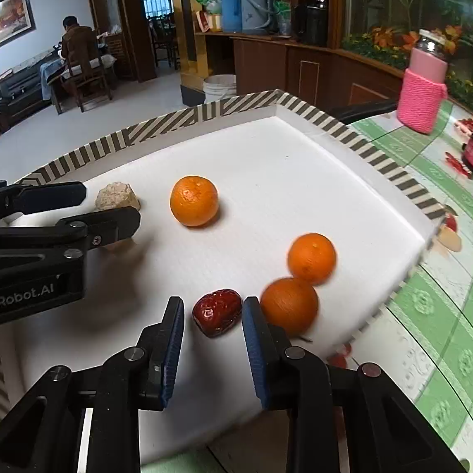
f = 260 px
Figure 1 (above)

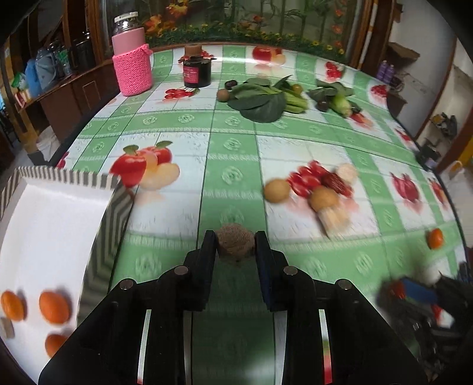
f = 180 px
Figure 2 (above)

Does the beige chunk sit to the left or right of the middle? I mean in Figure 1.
Left.
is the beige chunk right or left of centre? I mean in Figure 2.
Right.
